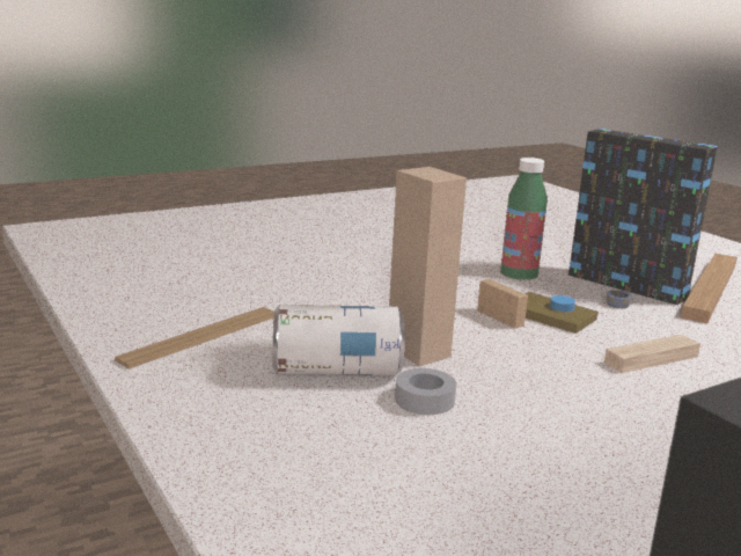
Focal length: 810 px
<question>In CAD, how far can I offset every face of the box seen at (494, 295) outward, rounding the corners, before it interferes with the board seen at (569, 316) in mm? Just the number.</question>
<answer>12</answer>
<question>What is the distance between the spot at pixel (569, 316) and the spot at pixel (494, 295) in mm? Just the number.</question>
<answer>87</answer>
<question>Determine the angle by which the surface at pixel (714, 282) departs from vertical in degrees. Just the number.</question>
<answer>90</answer>
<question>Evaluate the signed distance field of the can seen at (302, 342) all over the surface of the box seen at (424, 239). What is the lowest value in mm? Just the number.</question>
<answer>9</answer>
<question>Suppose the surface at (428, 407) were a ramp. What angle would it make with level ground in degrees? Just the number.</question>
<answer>90</answer>
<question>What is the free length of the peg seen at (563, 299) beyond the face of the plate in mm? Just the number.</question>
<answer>10</answer>
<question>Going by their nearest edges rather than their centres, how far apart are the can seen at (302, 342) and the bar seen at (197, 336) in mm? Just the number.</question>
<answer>79</answer>
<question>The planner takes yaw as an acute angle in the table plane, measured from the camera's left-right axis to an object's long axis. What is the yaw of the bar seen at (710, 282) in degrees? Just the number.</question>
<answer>60</answer>
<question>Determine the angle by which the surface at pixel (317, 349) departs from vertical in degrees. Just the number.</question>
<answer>8</answer>
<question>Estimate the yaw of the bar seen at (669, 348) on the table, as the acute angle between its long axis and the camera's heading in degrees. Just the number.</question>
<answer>63</answer>
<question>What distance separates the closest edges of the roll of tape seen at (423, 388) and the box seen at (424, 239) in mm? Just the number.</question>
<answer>41</answer>
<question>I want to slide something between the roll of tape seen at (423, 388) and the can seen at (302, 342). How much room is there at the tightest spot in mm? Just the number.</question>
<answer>7</answer>
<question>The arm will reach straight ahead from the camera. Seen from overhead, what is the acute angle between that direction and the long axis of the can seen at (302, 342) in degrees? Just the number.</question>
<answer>86</answer>
